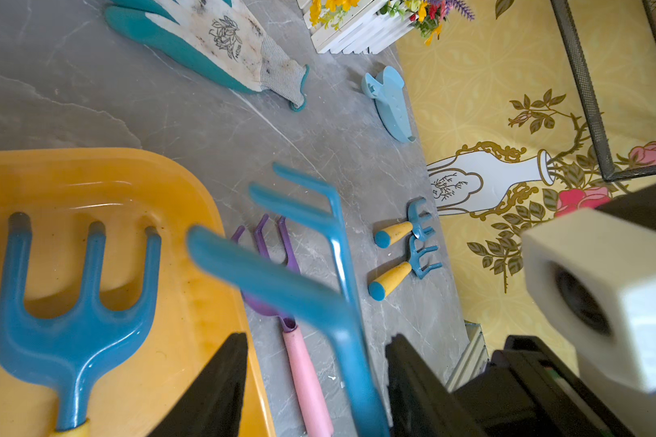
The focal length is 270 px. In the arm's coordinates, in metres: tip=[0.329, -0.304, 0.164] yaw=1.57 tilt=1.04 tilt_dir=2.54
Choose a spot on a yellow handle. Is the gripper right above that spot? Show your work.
Yellow handle: at (386, 282)
Going straight down, the gripper lands at: (168, 318)
Gap right in the image ≈ 0.271 m
Gap up in the image ≈ 0.028 m
Image right, in the arm's axes = (cos(yaw), sin(yaw)) = (cos(1.57), sin(1.57)) = (0.001, 1.000)
Image up, in the arm's axes = (-sin(yaw), cos(yaw)) = (-1.000, 0.001)
Move = gap right · image right + gap up · image up = 0.271 · (0.001, 1.000) + 0.028 · (-1.000, 0.001) = (-0.028, 0.271) m
New position = tip + move = (0.329, -0.304) + (-0.028, 0.271) = (0.301, -0.033) m
Length of the move = √((-0.028)² + 0.271²) = 0.272 m
Lined up (within 0.02 m)? 0.272 ≥ 0.02, so no
